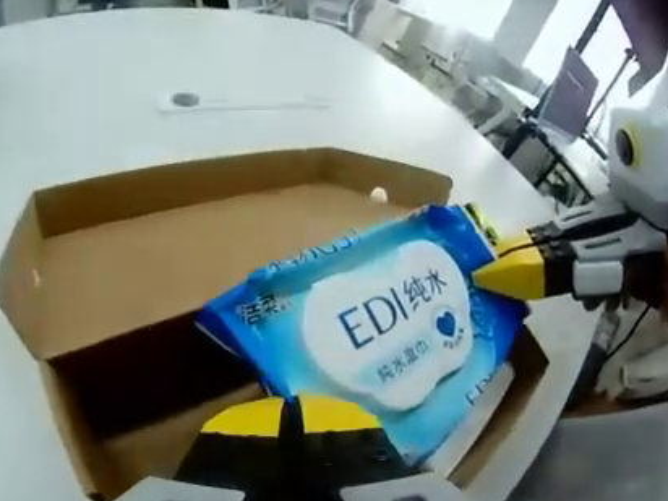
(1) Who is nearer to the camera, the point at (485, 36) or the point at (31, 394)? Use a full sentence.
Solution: Depth-wise, of the point at (485, 36) and the point at (31, 394), the nearer is the point at (31, 394).
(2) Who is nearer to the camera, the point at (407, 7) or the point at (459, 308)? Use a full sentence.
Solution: Depth-wise, of the point at (407, 7) and the point at (459, 308), the nearer is the point at (459, 308).
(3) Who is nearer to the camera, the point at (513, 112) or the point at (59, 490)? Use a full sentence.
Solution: Depth-wise, of the point at (513, 112) and the point at (59, 490), the nearer is the point at (59, 490).
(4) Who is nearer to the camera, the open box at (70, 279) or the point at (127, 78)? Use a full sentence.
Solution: Depth-wise, of the open box at (70, 279) and the point at (127, 78), the nearer is the open box at (70, 279).
